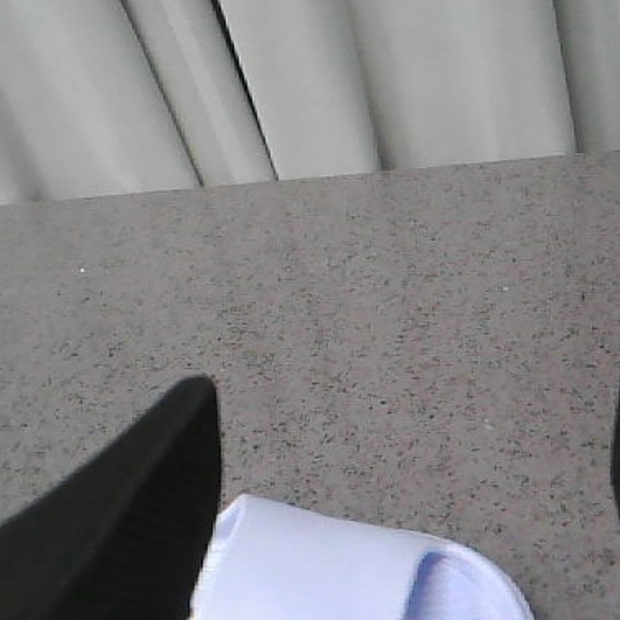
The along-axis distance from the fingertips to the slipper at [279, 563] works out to 5.9 inches.
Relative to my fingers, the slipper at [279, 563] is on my left.
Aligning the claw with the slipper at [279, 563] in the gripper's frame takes 2.1 inches left and 6.7 inches down.
